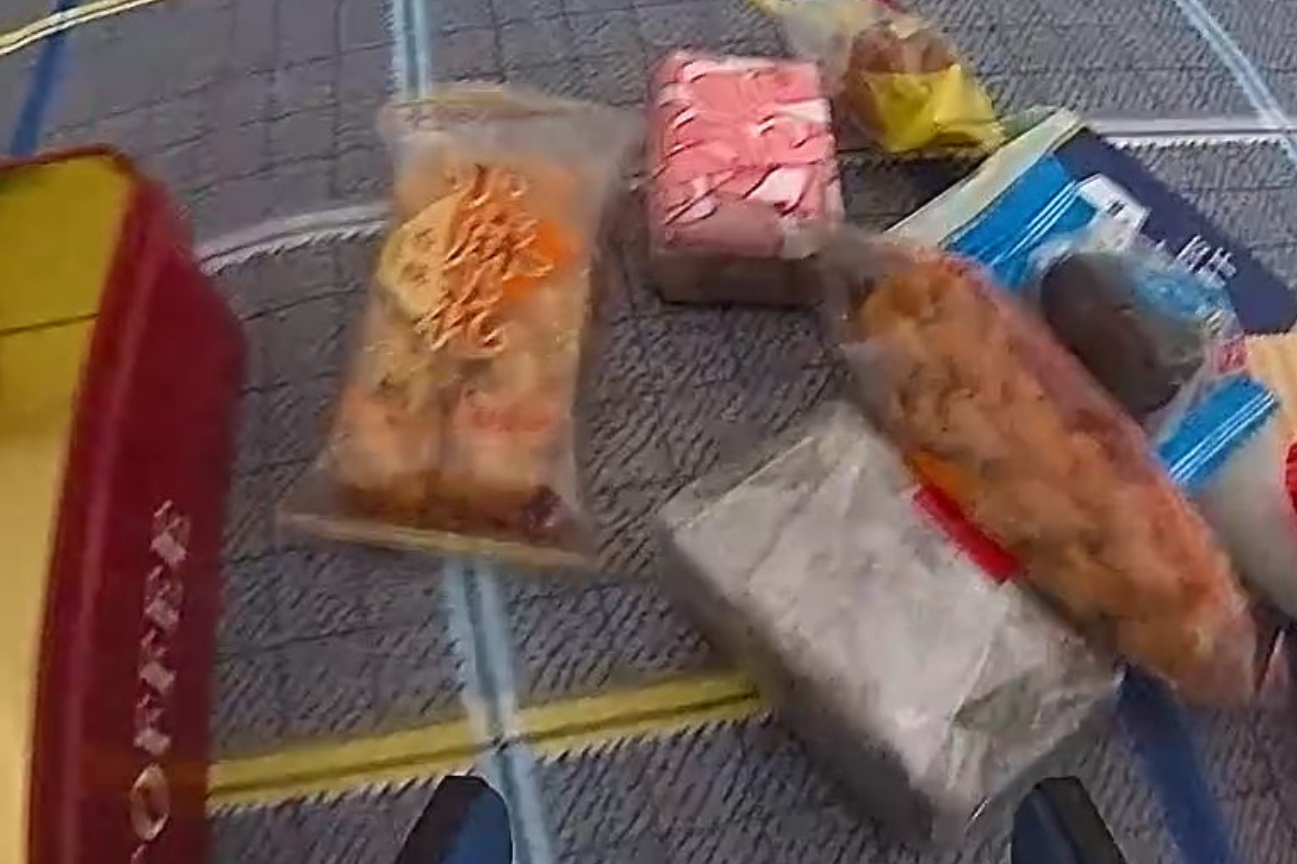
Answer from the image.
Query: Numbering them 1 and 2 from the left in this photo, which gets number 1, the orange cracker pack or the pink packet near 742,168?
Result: The orange cracker pack
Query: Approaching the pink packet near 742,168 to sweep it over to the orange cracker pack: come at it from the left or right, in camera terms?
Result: Right
